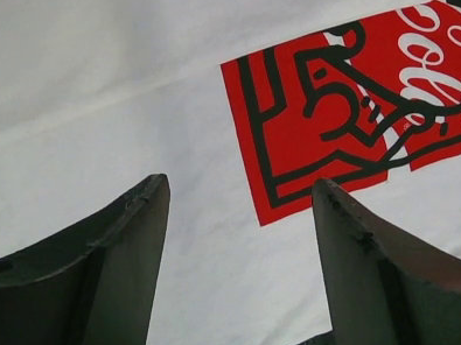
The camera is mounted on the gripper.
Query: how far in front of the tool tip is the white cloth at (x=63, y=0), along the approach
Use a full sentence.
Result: To be level with the white cloth at (x=63, y=0), the gripper must still advance 0.12 m.
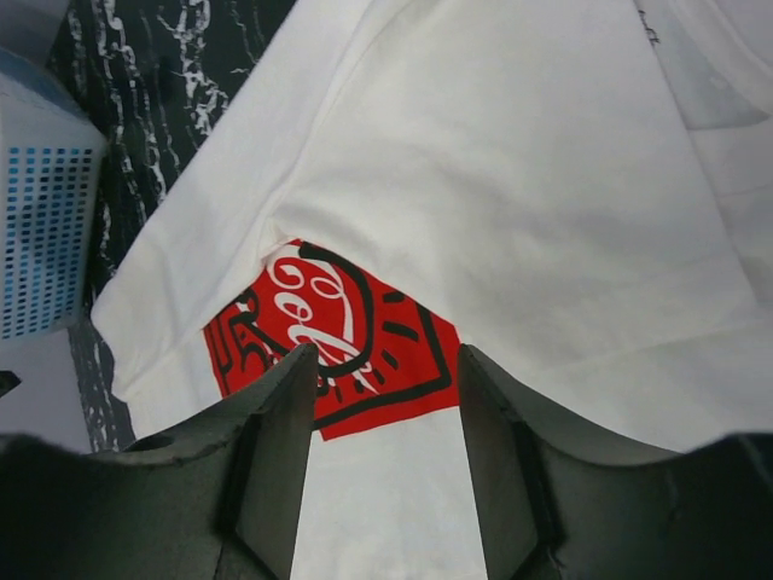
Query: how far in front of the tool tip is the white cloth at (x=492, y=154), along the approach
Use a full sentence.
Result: To be level with the white cloth at (x=492, y=154), the gripper must still advance 0.11 m.
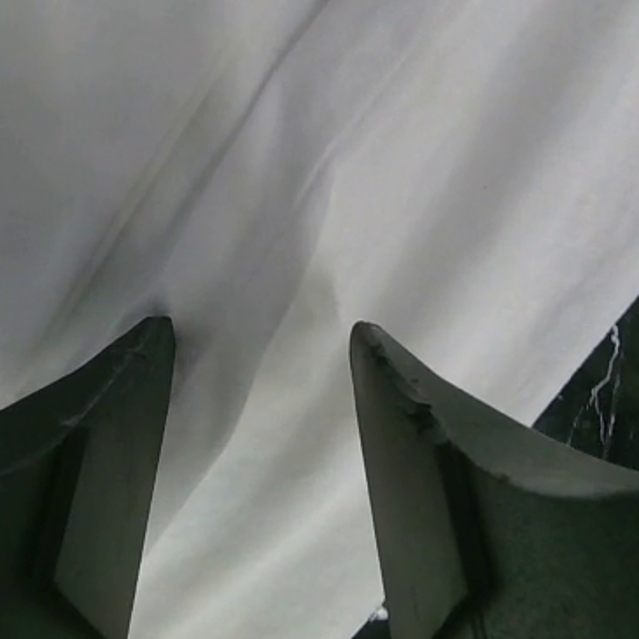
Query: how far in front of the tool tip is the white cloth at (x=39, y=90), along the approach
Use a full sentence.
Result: To be level with the white cloth at (x=39, y=90), the gripper must still advance 0.03 m.
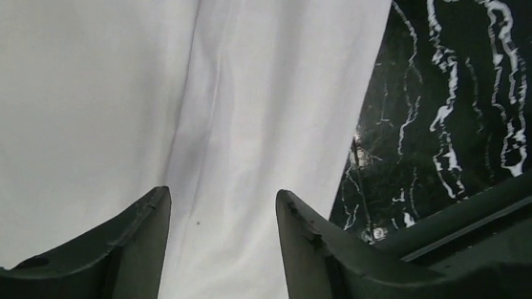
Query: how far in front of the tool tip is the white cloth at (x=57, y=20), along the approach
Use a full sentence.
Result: To be level with the white cloth at (x=57, y=20), the gripper must still advance 0.10 m.
